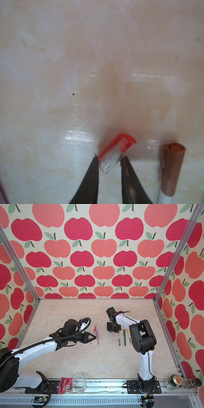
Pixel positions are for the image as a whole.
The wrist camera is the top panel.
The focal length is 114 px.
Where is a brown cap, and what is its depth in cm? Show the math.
Position in the image: (172, 167)
Endpoints: (162, 192), (175, 142)
Span in pixels = sqrt((175 - 162)**2 + (192 - 142)**2) = 52 px
Actual span ~ 4.2 cm
Depth = focal length * actual span / span in pixels = 114 * 4.2 / 52 = 9.2 cm
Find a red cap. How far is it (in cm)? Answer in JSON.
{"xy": [117, 152], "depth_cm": 8.8}
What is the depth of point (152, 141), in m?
0.093
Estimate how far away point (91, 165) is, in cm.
8.0
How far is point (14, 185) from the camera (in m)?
0.118
